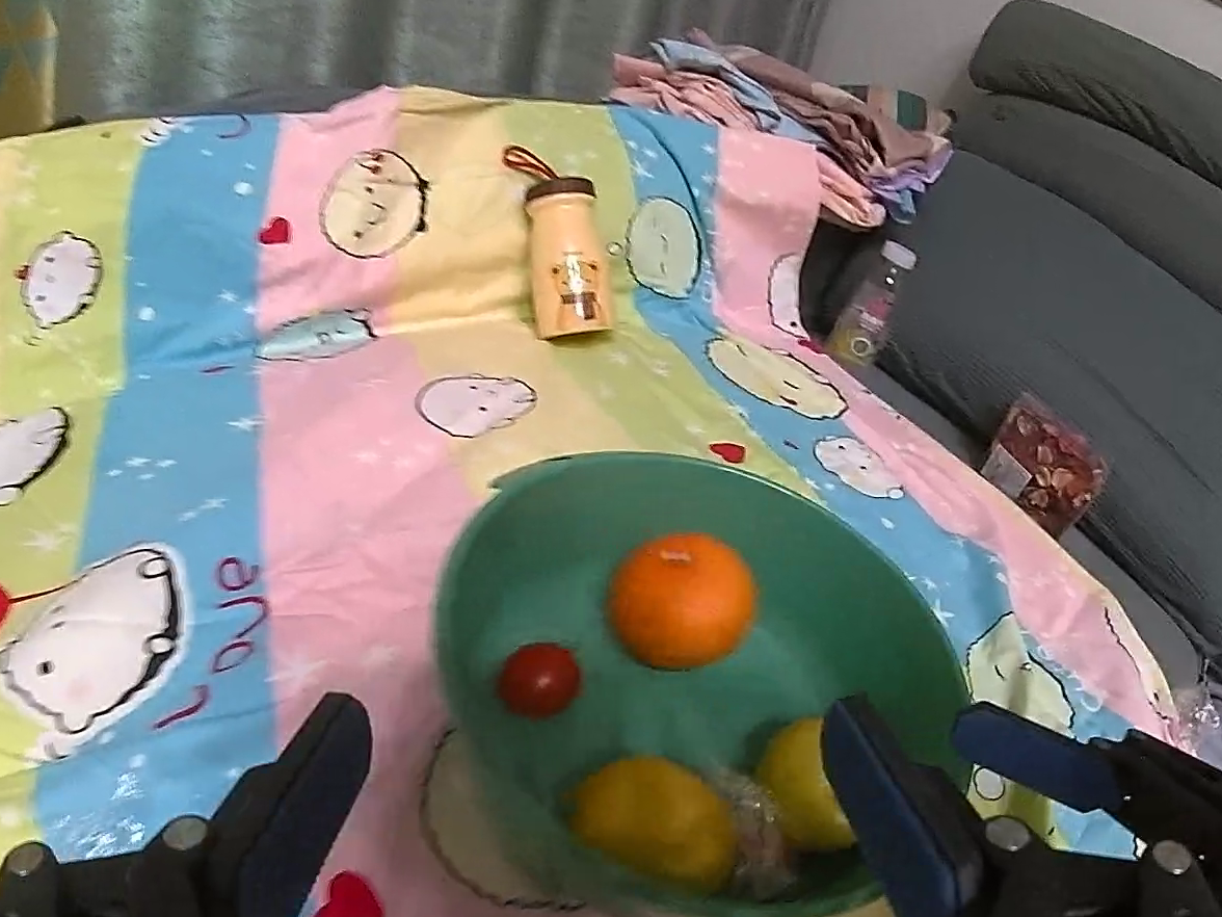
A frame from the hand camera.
Input: Which side of the frame should the arm head for if it wants to avoid the green bowl at column 841, row 627: right or left?
(A) left
(B) right
Output: (A) left
Input: Which way should the wrist camera pan, left or right, to push the green bowl at column 841, row 627 out of the image soonest?
(A) right
(B) left
Output: (B) left
